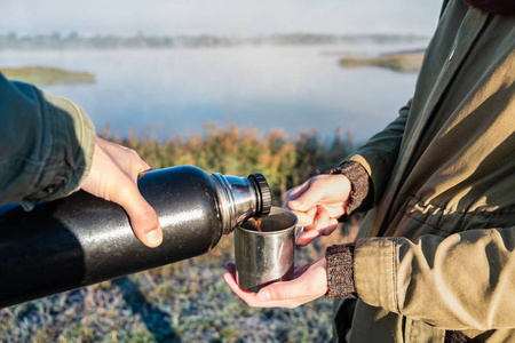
(1) What's the camera's distance to the cup rim at (276, 231) in inches? Return JSON.
Solution: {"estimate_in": 33.6}
(2) What's the camera's distance to the metal cup at (266, 249) in inches? Return JSON.
Solution: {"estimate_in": 33.8}
(3) What's the camera's distance to the thermos cap at (262, 193) in inches? Return JSON.
Solution: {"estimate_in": 33.3}
(4) What's the camera's distance to pixel (100, 157) in inches? Return JSON.
Solution: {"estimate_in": 28.1}
